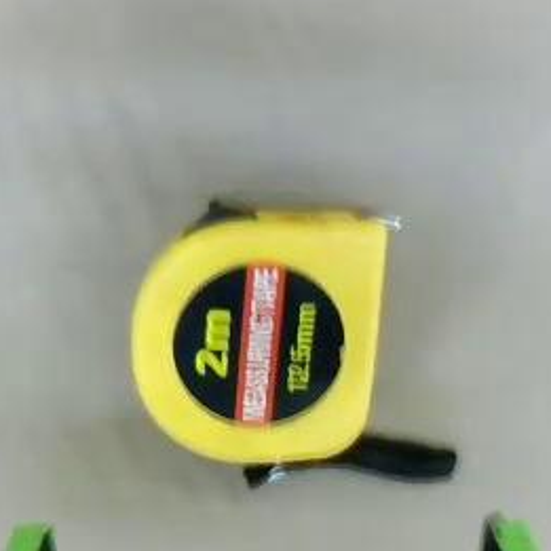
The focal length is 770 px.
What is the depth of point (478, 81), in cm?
18.0
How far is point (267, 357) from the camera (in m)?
0.175
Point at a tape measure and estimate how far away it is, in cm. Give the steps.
Position in the image: (256, 315)
Edge pixels: (286, 211), (295, 467)
Apparent span = √((295 - 286)² + (467 - 211)²) = 256 px
Actual span ≈ 6.2 cm
Depth = focal length × actual span / apparent span = 770 × 6.2 / 256 = 18.6 cm
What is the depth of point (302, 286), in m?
0.171
